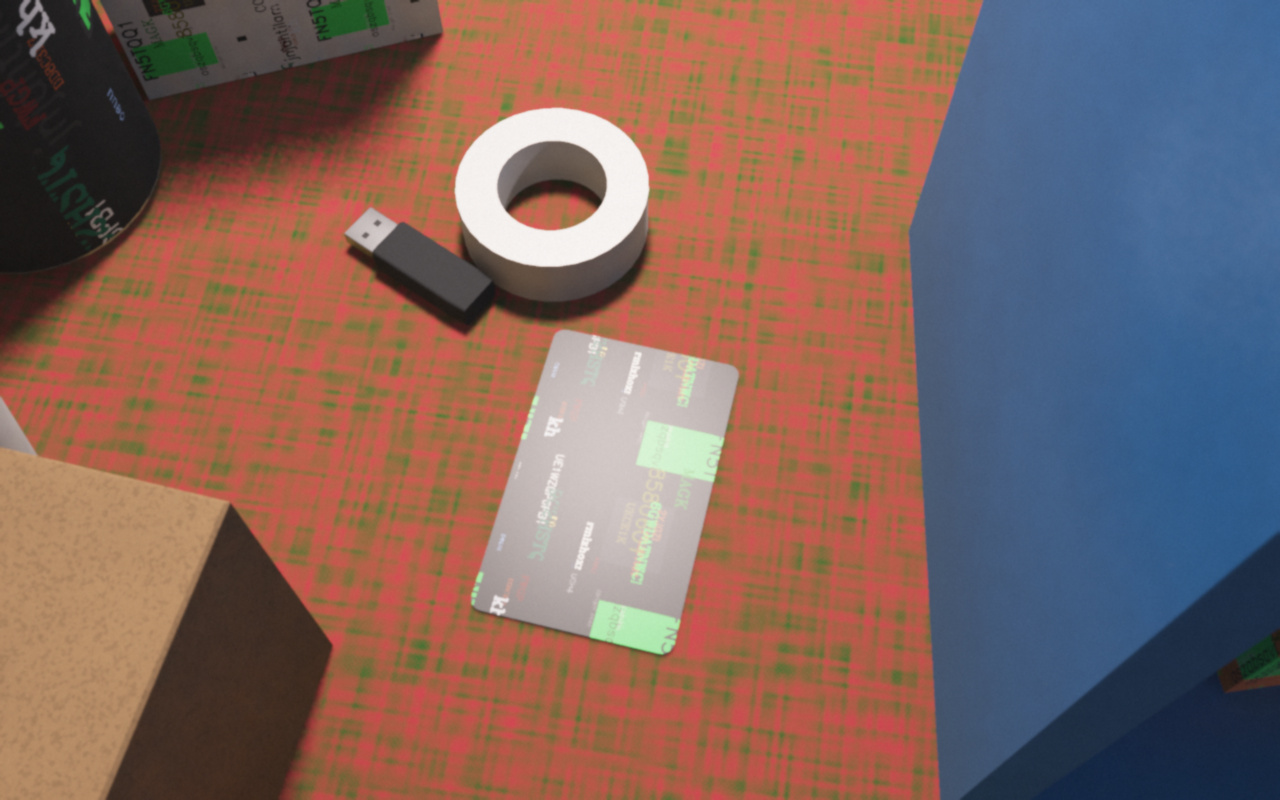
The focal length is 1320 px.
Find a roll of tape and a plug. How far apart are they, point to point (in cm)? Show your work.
Roll of tape: pixel (537, 160), depth ≈ 39.3 cm
Plug: pixel (422, 265), depth ≈ 37.7 cm
Offset across the image ≈ 4.6 cm
Depth offset = 39.3 - 37.7 = 1.6 cm
Straight-line distance = √(offset across the image² + depth offset²) = √(4.6² + 1.6²) = 4.9 cm
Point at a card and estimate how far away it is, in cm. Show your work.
Position in the image: (608, 492)
Edge pixels: (513, 466), (705, 512)
Size in the image = √((705 - 513)² + (512 - 466)²) = 197 px
Real size ≈ 5.4 cm
Distance from the camera = focal length · real size / size in the image = 1320 · 5.4 / 197 = 36.2 cm
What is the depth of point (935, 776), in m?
0.321
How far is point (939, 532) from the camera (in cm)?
33.2
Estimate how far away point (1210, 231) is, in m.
0.173
